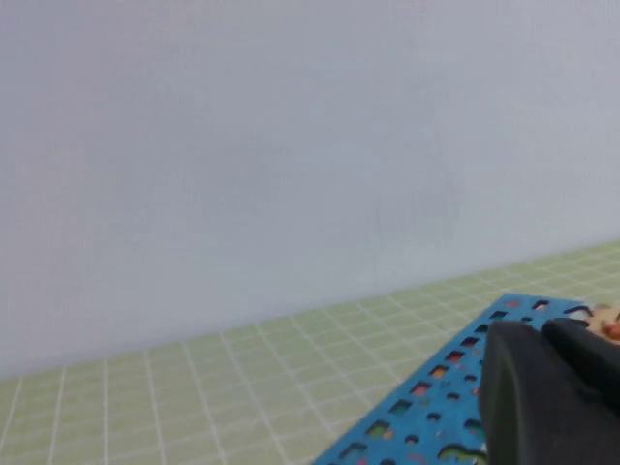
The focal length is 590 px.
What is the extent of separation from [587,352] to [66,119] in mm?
668

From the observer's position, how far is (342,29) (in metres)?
0.727

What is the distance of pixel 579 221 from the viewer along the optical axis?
91.5cm

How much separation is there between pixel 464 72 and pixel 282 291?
38.3cm

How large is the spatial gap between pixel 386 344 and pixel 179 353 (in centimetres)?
26.2

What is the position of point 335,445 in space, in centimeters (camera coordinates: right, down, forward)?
(2.0, 17.6, 50.2)

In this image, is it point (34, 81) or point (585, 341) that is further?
point (34, 81)

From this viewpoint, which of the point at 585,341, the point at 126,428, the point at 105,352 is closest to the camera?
the point at 585,341

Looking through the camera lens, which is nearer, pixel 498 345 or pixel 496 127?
pixel 498 345

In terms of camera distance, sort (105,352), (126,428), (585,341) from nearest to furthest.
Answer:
(585,341), (126,428), (105,352)

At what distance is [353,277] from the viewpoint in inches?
32.65

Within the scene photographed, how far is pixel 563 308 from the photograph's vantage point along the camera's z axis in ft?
2.272

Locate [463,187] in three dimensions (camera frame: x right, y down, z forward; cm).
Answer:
(21.6, -7.3, 84.4)

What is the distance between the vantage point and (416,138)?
800 millimetres

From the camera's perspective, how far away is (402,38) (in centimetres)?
75.3

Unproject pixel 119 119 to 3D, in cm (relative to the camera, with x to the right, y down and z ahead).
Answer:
(-22.1, -13.6, 67.9)

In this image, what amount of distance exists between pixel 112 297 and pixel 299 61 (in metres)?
0.373

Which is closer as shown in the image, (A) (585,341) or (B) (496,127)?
(A) (585,341)

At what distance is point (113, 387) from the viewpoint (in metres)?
0.680

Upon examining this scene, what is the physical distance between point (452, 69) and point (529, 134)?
158mm

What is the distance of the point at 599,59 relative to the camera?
0.843m

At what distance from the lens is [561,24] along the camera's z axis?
81.0 centimetres

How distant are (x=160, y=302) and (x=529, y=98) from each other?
576mm
